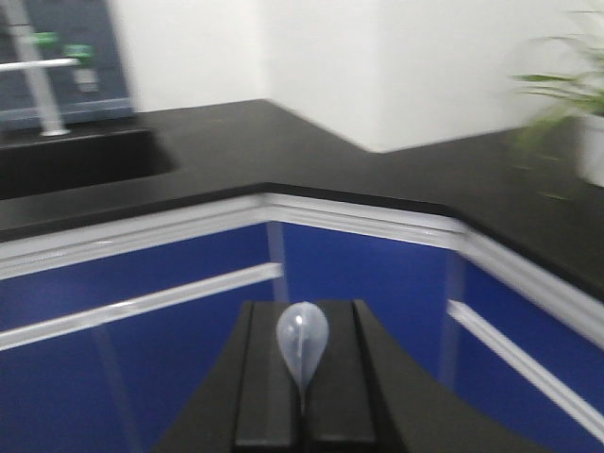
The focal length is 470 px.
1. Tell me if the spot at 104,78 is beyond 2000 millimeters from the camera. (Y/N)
N
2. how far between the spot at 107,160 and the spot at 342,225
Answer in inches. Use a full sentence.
The actual distance between the spot at 107,160 and the spot at 342,225 is close to 30.4 inches.
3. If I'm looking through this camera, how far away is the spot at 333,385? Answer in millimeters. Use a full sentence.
The spot at 333,385 is at a depth of 89 millimeters.
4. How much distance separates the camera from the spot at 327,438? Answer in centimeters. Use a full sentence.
The range from the camera to the spot at 327,438 is 7.6 centimeters.
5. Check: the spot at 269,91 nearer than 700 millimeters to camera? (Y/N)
N
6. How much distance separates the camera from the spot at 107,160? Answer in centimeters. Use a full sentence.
The range from the camera to the spot at 107,160 is 130.9 centimeters.
